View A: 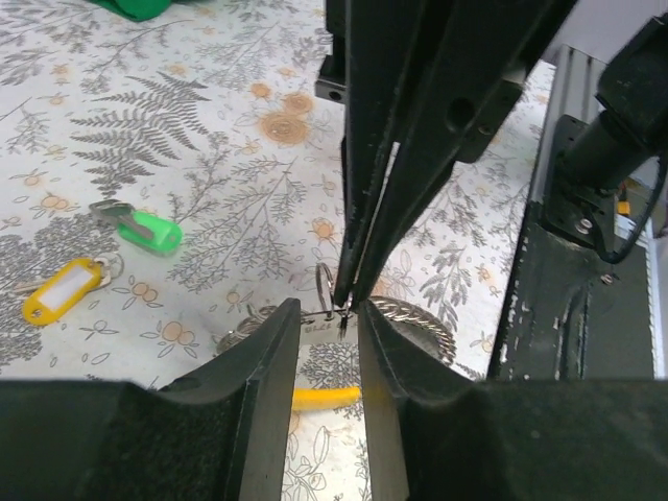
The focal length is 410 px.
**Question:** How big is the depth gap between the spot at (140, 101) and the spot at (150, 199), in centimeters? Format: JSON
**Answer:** {"result_cm": 5.4}

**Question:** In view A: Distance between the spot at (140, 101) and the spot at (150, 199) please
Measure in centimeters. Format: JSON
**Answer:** {"result_cm": 11.3}

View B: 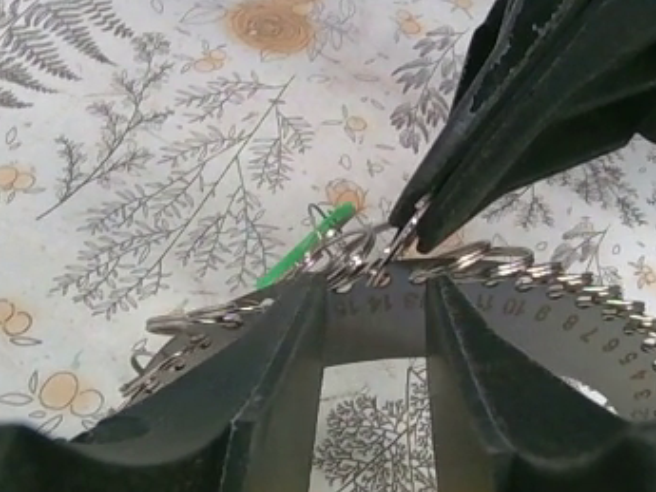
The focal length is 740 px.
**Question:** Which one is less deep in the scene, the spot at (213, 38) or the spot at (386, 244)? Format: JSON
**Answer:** {"result": "spot at (386, 244)"}

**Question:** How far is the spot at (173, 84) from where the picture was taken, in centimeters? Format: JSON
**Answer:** {"result_cm": 33.7}

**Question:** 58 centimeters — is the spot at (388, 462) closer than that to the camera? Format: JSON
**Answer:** {"result": true}

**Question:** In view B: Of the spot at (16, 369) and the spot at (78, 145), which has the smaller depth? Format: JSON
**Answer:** {"result": "spot at (16, 369)"}

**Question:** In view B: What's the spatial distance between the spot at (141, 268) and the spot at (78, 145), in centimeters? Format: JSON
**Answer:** {"result_cm": 6.6}

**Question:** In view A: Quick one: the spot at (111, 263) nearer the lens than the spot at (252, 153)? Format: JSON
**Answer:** {"result": true}

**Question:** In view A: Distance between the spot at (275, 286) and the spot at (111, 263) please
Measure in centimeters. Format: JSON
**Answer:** {"result_cm": 10.7}

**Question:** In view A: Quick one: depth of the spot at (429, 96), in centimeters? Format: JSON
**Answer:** {"result_cm": 11.3}

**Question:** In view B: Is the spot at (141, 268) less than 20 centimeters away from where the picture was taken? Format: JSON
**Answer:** {"result": false}

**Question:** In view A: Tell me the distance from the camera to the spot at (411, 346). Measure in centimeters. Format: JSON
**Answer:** {"result_cm": 10.0}

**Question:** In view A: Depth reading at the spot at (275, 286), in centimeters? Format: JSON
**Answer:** {"result_cm": 28.1}

